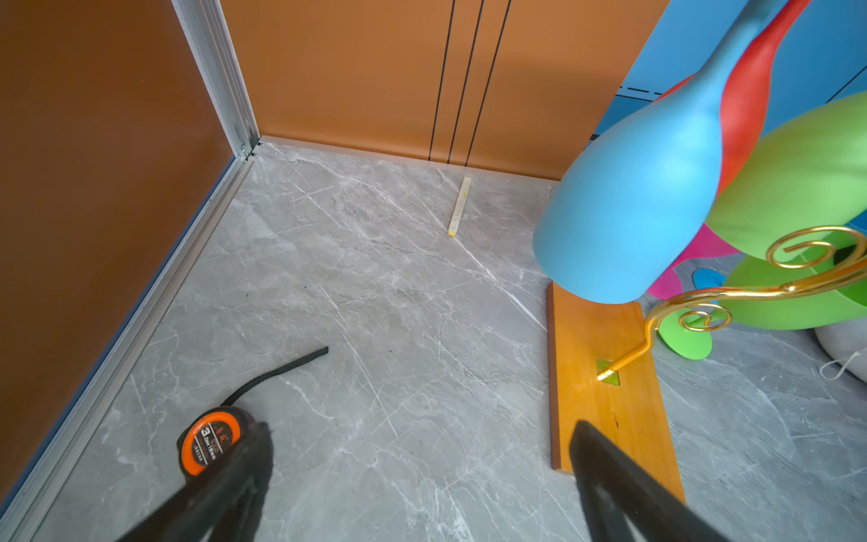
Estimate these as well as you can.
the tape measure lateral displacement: left by 16.7cm
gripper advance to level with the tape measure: 11.6cm
